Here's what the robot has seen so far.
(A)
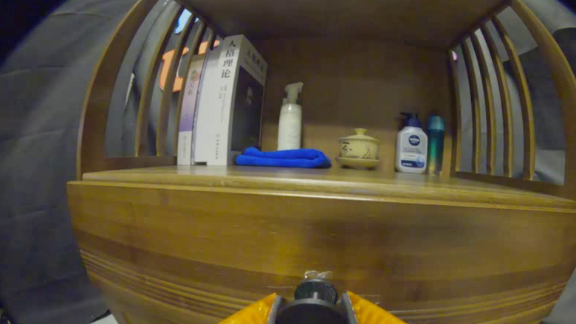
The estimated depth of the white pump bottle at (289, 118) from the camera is 0.455 meters.
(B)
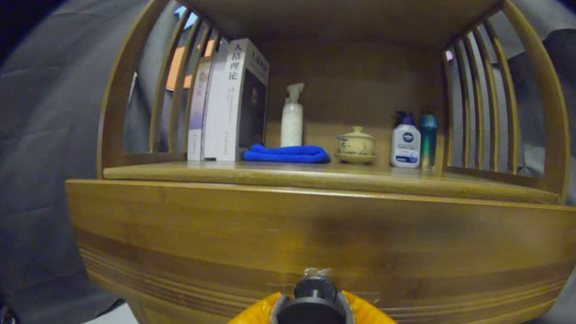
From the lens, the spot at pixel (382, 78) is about 0.496 meters away.
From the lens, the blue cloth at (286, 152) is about 0.392 meters away.
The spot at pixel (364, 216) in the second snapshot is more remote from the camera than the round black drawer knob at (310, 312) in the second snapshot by 0.036 meters.
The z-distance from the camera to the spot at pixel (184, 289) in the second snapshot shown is 0.149 meters.
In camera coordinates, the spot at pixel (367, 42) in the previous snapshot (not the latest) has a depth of 0.475 meters.
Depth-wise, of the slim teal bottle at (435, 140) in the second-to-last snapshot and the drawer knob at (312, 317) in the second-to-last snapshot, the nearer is the drawer knob.
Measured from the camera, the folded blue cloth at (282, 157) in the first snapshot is 0.358 meters away.
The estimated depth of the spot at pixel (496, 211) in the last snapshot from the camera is 0.106 meters.
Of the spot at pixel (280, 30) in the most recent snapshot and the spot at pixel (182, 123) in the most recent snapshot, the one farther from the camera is the spot at pixel (280, 30) in the most recent snapshot.
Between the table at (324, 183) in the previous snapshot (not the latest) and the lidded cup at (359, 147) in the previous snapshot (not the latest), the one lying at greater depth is the lidded cup.
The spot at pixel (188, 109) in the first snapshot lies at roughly 0.378 meters from the camera.
